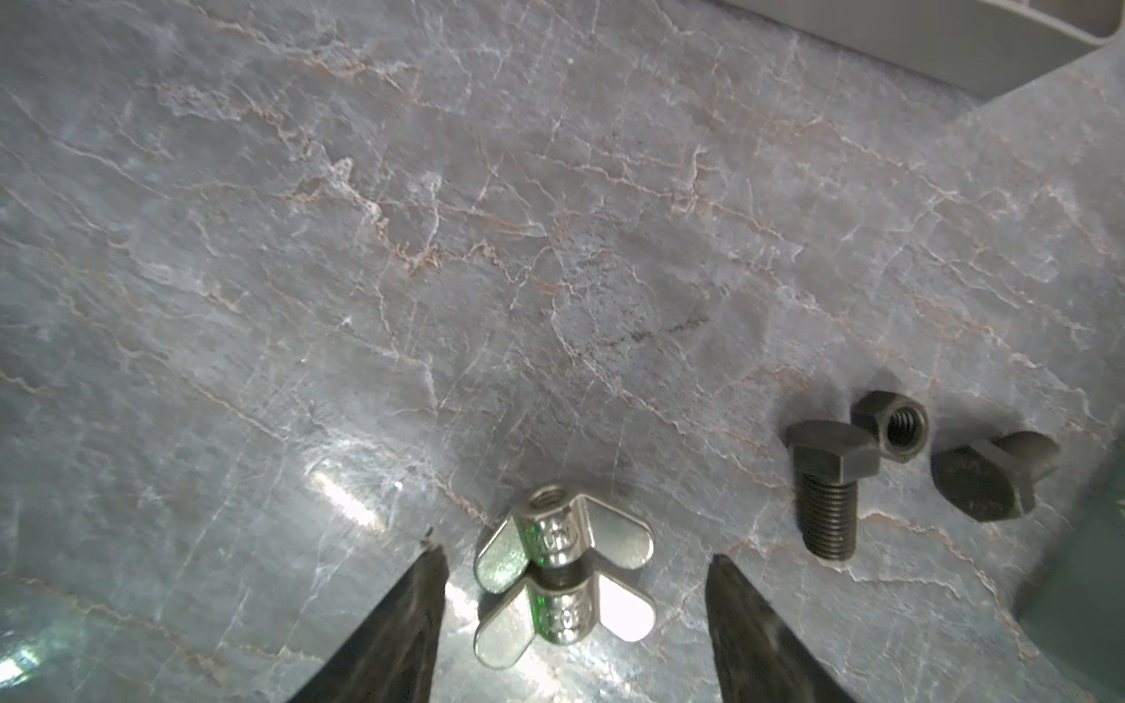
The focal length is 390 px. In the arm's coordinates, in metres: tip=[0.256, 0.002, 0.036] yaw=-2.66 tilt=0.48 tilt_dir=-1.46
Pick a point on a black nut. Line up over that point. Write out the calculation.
Black nut: pixel (892, 416)
Going straight down, the gripper lands at: (558, 534)
Gap right in the image ≈ 0.123 m
Gap up in the image ≈ 0.027 m
Image right, in the arm's axes = (cos(yaw), sin(yaw)) = (cos(-2.66), sin(-2.66)) = (-0.886, -0.463)
Image up, in the arm's axes = (-sin(yaw), cos(yaw)) = (0.463, -0.886)
Move = gap right × image right + gap up × image up = 0.123 × (-0.886, -0.463) + 0.027 × (0.463, -0.886) = (-0.096, -0.081) m
Goal = tip + move = (0.256, 0.002) + (-0.096, -0.081) = (0.160, -0.079) m
Length of the move = √((-0.096)² + (-0.081)²) = 0.126 m
Lined up before moving (within 0.02 m)? 0.126 ≥ 0.02, so no
